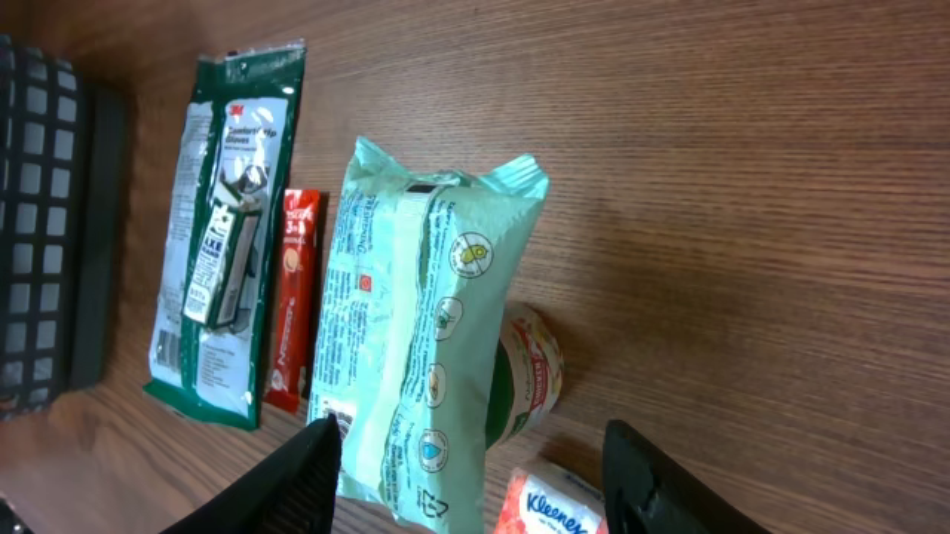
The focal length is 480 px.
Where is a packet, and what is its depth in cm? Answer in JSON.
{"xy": [302, 200], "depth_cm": 33.3}
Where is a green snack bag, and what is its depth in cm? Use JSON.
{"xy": [434, 229], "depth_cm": 13.6}
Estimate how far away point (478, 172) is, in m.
0.269
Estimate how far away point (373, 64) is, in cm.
31.4
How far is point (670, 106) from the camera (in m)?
0.217
